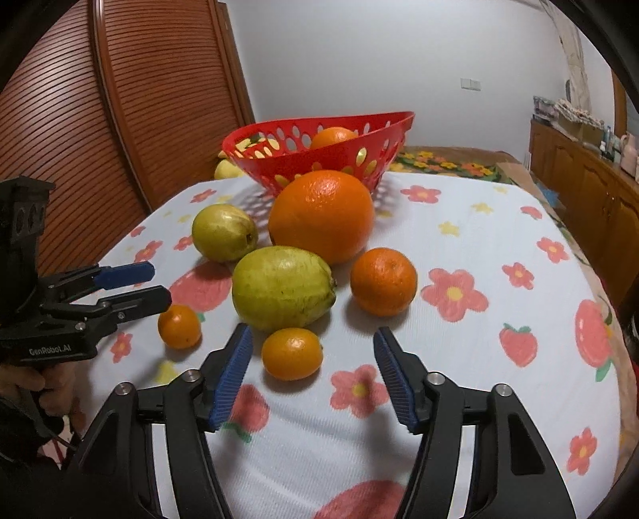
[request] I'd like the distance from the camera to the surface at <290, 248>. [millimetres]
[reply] Roughly 159 millimetres.
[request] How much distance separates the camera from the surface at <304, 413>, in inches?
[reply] Roughly 4.9 inches.
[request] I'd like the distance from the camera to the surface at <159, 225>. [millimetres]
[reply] Roughly 370 millimetres.
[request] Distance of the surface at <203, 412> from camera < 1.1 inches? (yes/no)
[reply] No.
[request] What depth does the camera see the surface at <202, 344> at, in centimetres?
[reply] Roughly 17.1 centimetres.
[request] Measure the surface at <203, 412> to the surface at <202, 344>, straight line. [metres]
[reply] Roughly 0.122 metres.
